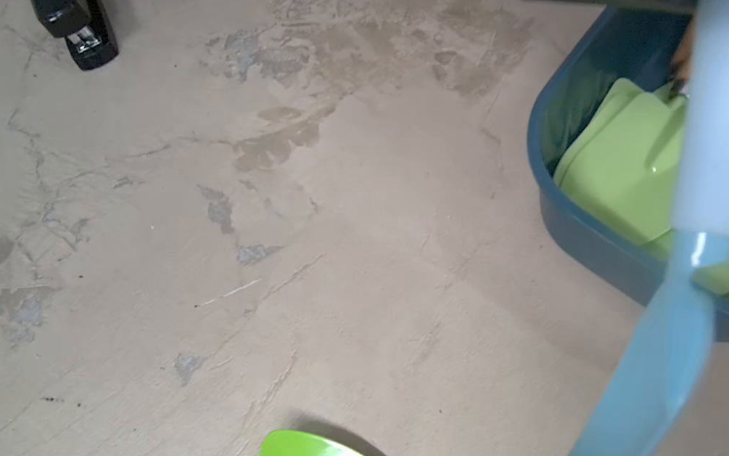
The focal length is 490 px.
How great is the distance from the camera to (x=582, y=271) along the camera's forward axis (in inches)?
10.41

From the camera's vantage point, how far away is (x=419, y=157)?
331mm

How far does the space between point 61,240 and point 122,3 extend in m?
0.197

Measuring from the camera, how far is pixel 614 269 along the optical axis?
23.5 cm

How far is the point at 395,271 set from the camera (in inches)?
11.67

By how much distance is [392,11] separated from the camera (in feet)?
1.305

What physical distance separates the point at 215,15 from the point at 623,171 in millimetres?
329

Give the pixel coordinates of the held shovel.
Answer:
[635, 394]

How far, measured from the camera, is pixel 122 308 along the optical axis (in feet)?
1.086

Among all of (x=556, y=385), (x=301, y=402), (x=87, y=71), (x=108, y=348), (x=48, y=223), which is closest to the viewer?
(x=556, y=385)

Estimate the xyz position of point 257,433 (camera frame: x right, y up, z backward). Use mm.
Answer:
(-56, -105, -273)

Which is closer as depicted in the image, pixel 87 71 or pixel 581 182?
pixel 581 182

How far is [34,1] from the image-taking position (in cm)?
41.7

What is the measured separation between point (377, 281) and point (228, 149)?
0.144 meters

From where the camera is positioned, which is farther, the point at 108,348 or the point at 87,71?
the point at 87,71

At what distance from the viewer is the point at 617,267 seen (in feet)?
0.752

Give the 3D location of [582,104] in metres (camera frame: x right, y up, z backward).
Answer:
(0.134, 0.070, -0.289)

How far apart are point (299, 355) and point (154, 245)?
0.124 meters
